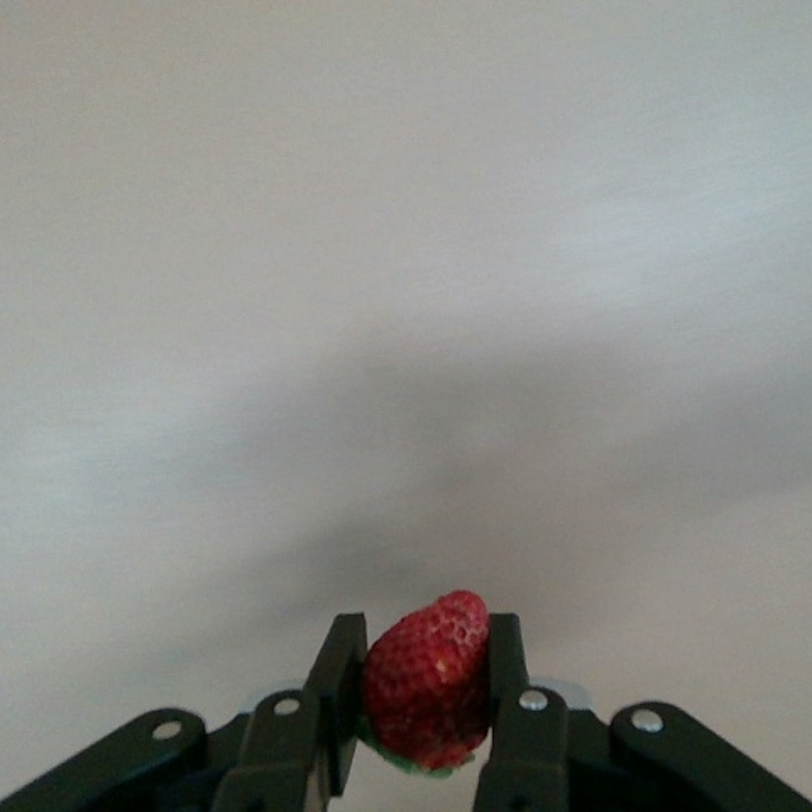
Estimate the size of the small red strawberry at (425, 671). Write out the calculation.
Physical size ≈ 3.1 cm
Edge pixels: (424, 608), (427, 769)
Size in the image = √((427 - 424)² + (769 - 608)²) = 161 px
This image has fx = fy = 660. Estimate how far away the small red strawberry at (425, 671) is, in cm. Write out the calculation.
Depth = focal length × physical size / size in the image = 660 × 3.1 / 161 = 12.7 cm
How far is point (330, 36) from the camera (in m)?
0.243
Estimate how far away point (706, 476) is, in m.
0.250
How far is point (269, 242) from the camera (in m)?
0.258
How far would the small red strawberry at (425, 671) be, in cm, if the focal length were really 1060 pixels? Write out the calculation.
Depth = focal length × physical size / size in the image = 1060 × 3.1 / 161 = 20.4 cm
